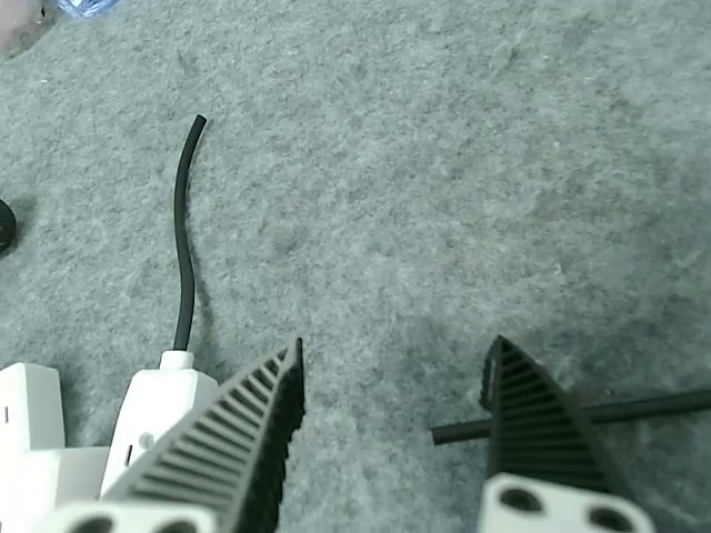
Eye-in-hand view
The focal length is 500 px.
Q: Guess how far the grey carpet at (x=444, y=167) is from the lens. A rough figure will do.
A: Its depth is about 20cm.
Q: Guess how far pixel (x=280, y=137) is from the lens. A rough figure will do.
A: Its depth is about 24cm.
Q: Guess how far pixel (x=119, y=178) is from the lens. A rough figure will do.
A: Its depth is about 27cm.
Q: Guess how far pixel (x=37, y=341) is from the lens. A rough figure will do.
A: Its depth is about 23cm.
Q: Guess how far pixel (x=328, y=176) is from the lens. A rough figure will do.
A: Its depth is about 22cm.
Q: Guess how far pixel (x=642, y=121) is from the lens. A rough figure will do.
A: Its depth is about 18cm.
